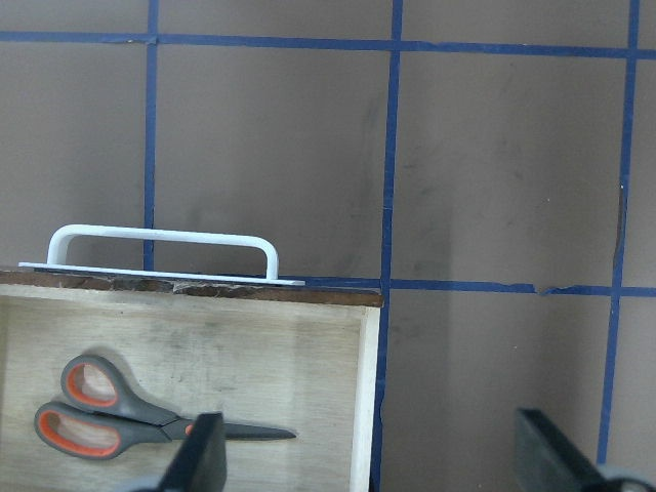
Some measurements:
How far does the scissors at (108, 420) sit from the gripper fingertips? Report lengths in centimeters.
29 cm
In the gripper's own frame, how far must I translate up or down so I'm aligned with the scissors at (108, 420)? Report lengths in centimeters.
10 cm down
